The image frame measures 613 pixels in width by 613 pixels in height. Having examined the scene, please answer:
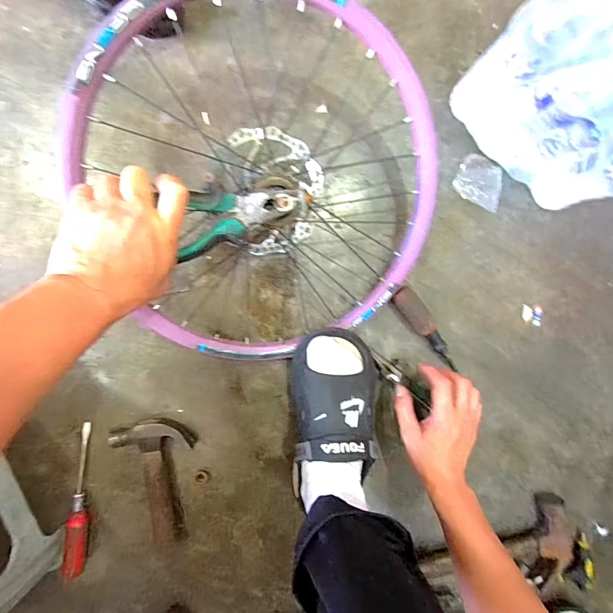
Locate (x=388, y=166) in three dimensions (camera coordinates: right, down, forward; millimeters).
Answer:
(116, -198, 504)

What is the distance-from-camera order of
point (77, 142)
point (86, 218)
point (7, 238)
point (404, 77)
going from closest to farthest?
point (86, 218) → point (77, 142) → point (404, 77) → point (7, 238)

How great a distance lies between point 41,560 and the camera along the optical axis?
0.445 metres

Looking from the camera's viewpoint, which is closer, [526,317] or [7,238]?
[7,238]

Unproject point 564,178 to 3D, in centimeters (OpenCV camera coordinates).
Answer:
(34.1, -16.9, 47.2)

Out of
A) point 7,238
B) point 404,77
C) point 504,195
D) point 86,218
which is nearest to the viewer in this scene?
point 86,218

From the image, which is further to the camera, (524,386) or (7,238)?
(524,386)

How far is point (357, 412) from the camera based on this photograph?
455mm

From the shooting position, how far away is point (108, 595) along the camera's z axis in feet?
1.647

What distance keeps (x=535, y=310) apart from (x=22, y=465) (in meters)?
0.757

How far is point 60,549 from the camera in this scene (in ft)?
1.568

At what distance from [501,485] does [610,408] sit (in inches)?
8.59

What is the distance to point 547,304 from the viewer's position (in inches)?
21.64

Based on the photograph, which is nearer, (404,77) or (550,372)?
(404,77)

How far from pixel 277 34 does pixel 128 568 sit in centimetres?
76.4

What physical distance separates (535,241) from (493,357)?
0.614ft

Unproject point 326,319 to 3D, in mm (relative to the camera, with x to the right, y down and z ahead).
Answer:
(28, 19, 514)

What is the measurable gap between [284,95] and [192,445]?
1.622 ft

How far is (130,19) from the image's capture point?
1.050ft

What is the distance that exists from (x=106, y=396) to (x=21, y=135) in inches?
13.85

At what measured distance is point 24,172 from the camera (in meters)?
0.456

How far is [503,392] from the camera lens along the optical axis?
0.557 meters

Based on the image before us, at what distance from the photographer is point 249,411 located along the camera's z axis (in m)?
0.513
